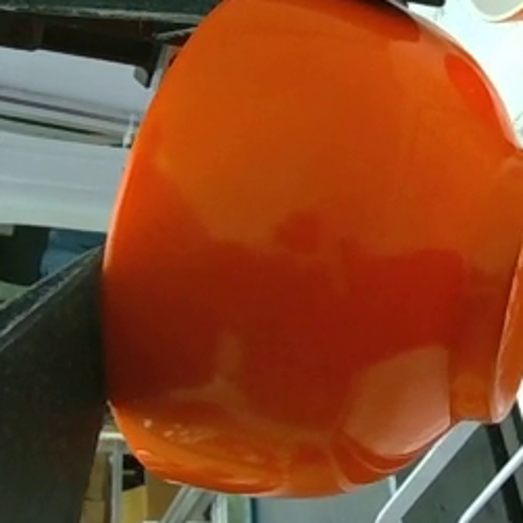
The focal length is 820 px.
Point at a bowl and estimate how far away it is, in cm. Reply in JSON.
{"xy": [332, 234], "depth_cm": 12.7}
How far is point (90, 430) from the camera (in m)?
0.101
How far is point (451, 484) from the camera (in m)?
0.502
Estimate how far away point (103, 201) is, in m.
0.528
